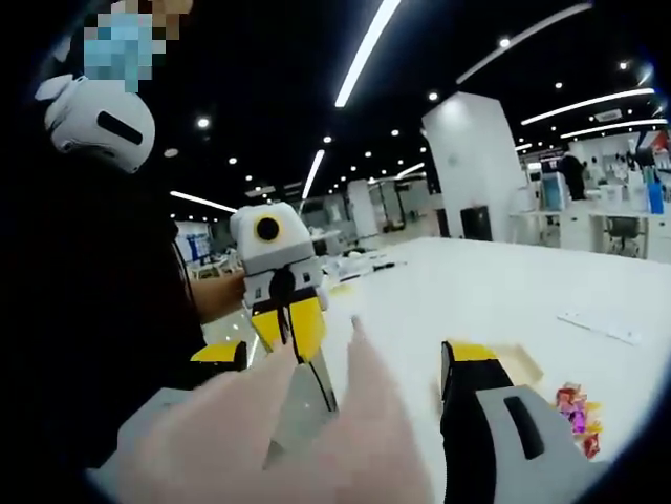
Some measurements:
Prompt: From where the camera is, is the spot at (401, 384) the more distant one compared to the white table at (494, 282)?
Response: nope

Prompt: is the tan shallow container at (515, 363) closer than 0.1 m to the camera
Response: nope

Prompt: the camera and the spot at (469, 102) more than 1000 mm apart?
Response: yep

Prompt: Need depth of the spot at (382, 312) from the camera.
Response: approx. 74.9 cm

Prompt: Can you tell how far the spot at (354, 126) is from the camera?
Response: approx. 313.6 cm

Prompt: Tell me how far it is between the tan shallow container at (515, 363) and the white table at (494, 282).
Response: approx. 46.2 cm

